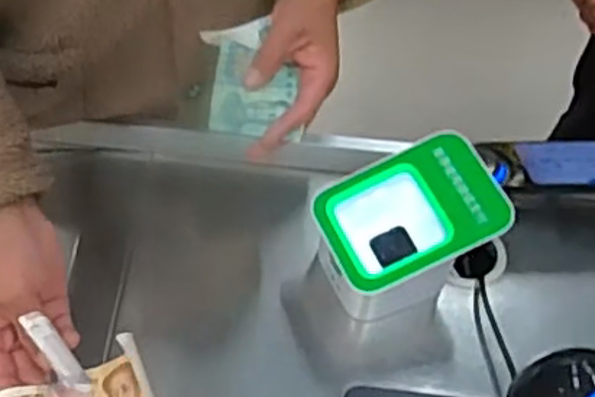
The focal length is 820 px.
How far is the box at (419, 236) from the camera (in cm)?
70.0
